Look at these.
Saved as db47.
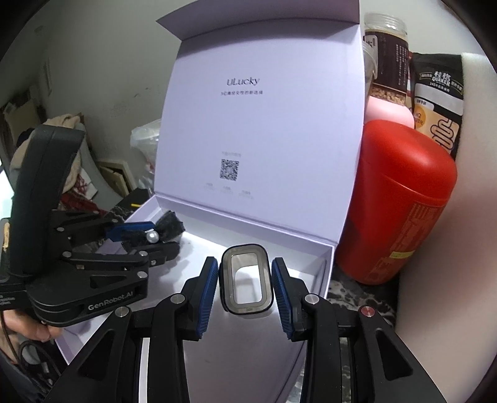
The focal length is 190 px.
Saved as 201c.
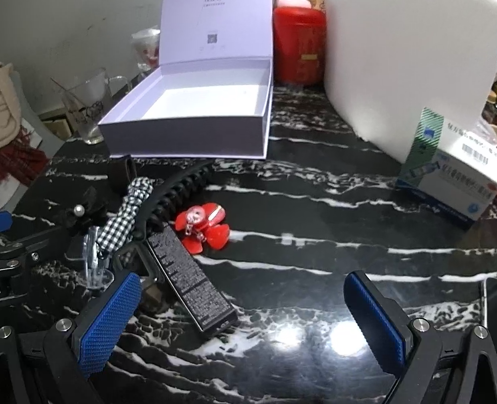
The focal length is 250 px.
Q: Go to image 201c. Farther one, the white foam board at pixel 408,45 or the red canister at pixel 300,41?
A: red canister
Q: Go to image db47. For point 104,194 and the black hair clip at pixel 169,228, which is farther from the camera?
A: point 104,194
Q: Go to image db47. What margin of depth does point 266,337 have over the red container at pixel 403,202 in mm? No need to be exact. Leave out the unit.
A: 47
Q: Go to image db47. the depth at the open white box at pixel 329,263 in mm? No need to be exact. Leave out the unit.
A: 142
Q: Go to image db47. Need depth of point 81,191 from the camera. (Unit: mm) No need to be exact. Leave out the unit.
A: 598
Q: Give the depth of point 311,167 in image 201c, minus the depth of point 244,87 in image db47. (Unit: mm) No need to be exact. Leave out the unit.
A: 126
